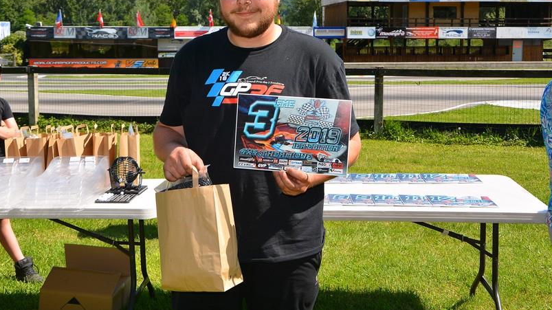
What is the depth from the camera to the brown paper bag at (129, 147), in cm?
430.9
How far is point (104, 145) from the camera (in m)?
4.36
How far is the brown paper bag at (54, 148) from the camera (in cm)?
425.8
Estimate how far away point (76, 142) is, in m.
4.21
